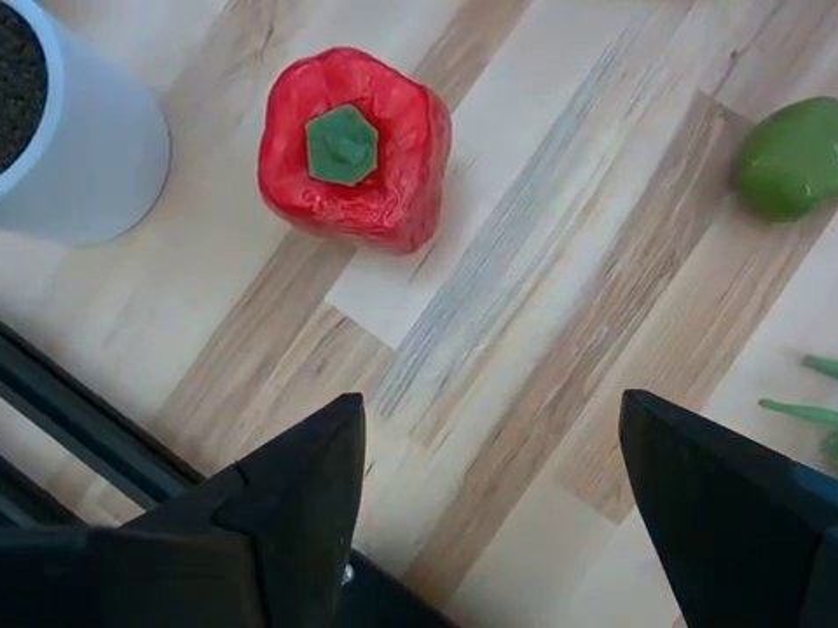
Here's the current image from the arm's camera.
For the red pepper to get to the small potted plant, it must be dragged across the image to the left.
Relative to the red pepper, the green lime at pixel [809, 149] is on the right in the image.
